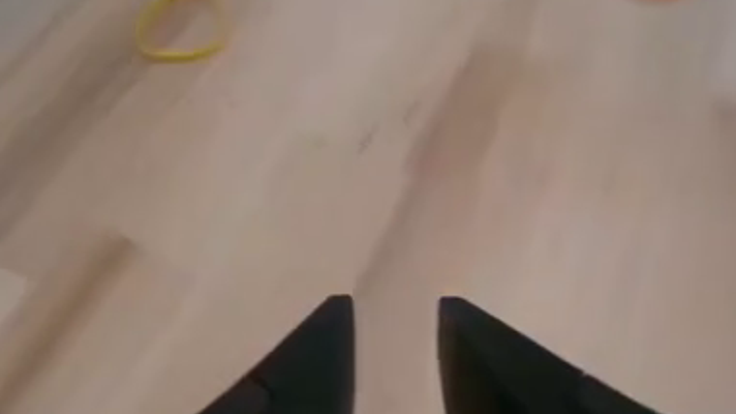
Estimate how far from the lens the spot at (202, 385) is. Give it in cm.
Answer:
roughly 18.1 cm
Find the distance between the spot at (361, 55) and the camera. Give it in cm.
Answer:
roughly 25.4 cm
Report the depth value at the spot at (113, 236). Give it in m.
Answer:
roughly 0.206 m
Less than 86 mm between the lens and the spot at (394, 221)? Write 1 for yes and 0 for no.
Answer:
0
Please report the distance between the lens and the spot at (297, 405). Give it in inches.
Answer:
roughly 2.6 in
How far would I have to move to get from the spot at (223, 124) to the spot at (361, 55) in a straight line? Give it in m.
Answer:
roughly 0.063 m
